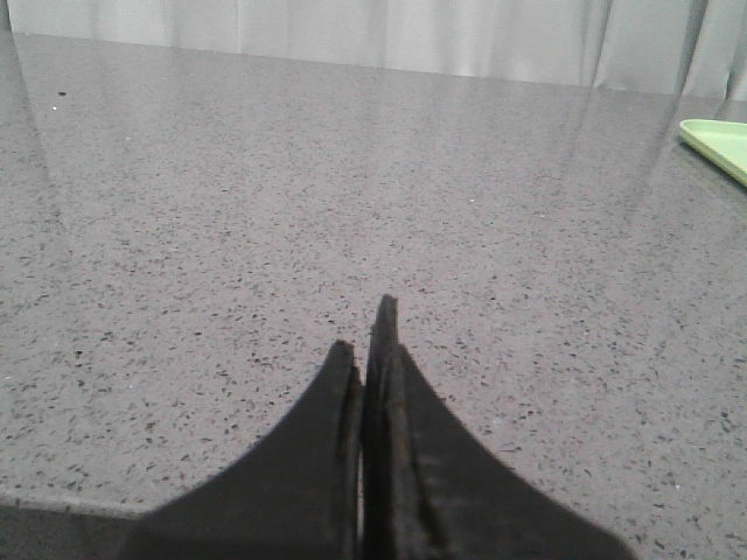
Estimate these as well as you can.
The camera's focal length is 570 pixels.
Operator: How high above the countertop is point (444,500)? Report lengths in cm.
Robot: Its height is 9 cm.
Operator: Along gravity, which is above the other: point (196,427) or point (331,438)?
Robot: Point (331,438) is higher.
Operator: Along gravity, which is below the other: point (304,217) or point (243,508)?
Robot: Point (304,217) is lower.
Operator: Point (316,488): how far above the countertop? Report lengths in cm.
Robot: It's 9 cm up.
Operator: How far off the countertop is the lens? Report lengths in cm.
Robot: The camera is at 15 cm.
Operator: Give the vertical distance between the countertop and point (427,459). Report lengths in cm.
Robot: Its height is 9 cm.
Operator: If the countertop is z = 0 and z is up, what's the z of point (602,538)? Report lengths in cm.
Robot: It's 9 cm up.
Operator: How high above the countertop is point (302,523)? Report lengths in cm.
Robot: It's 9 cm up.
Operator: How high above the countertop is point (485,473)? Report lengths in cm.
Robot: Its height is 9 cm.
